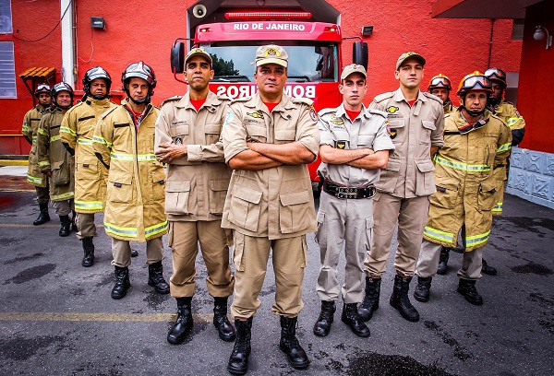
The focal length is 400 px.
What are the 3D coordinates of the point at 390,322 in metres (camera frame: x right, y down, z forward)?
(0.98, 1.16, 3.42)

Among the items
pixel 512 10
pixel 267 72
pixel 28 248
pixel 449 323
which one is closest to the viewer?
pixel 267 72

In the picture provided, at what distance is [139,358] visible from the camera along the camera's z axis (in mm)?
2871

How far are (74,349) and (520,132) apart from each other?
5019 millimetres

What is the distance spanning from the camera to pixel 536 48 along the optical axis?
8.39 meters

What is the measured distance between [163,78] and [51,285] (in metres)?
8.90

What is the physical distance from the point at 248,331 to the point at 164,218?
1600mm

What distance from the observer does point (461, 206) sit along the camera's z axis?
12.6 feet

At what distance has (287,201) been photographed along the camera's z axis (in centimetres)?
268

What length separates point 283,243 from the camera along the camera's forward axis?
108 inches

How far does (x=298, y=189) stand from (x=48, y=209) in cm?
603

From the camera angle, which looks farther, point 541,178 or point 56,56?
point 56,56

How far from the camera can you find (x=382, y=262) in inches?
138

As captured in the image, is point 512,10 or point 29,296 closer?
point 29,296

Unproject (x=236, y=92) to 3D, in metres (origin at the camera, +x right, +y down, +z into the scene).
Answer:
(-0.66, -1.56, 6.46)

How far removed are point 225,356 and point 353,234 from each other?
133 cm

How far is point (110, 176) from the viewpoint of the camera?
3.81m

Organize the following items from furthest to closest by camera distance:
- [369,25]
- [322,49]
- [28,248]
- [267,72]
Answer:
[369,25]
[322,49]
[28,248]
[267,72]

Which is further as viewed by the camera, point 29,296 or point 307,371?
point 29,296

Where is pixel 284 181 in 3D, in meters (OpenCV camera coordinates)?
(0.05, -0.05, 2.72)

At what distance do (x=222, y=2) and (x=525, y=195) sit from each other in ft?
33.1

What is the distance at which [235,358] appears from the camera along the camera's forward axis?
274 centimetres

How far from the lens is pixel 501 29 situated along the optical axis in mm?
11570
